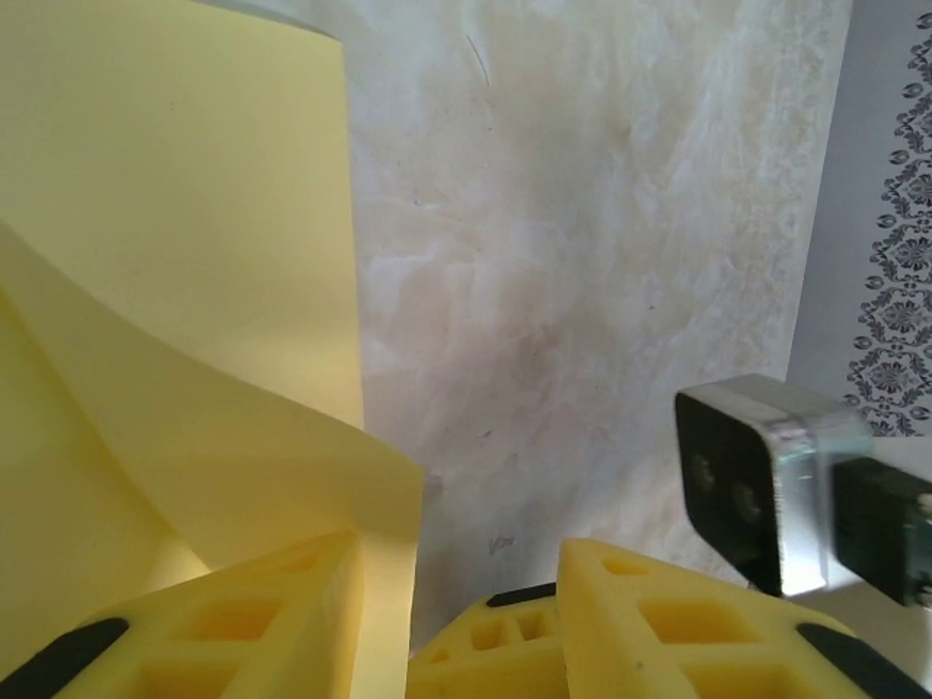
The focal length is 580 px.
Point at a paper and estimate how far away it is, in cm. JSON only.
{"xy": [179, 273], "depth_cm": 9.7}
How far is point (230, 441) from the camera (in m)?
0.111
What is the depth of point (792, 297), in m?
0.484
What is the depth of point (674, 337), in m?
0.287
